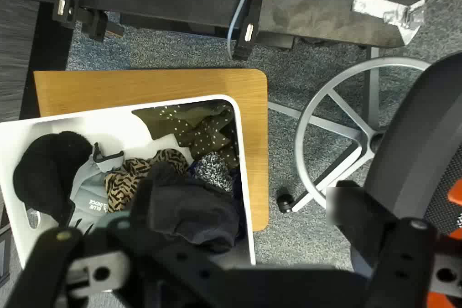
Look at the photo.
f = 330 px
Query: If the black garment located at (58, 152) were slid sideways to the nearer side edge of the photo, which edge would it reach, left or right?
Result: left
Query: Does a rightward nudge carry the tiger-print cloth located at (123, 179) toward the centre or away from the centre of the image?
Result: toward the centre
